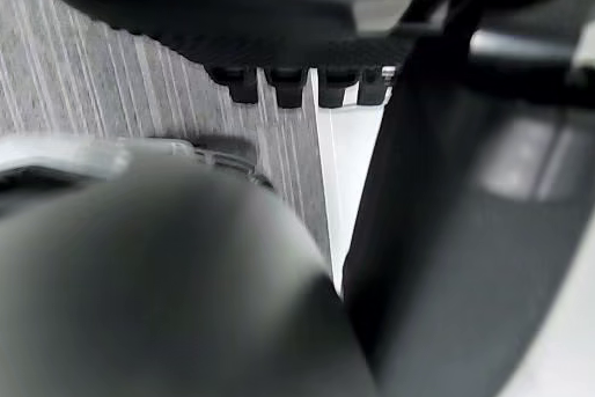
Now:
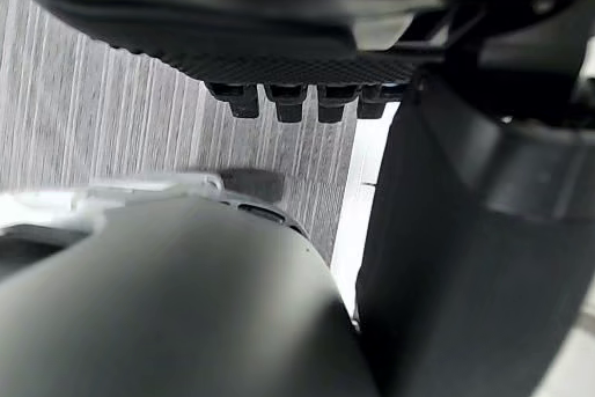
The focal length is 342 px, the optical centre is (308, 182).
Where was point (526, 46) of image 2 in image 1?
moved
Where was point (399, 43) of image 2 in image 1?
on the gripper
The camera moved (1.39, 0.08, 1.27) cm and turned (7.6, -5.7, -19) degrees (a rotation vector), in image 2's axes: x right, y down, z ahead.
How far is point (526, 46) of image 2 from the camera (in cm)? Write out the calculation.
Same point in image 1: it moved, so can't triangulate
Depth ≈ 4.6 cm
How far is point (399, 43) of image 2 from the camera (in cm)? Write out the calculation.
Same point in image 1: it moves with the camera, so can't triangulate
Depth ≈ 6.0 cm
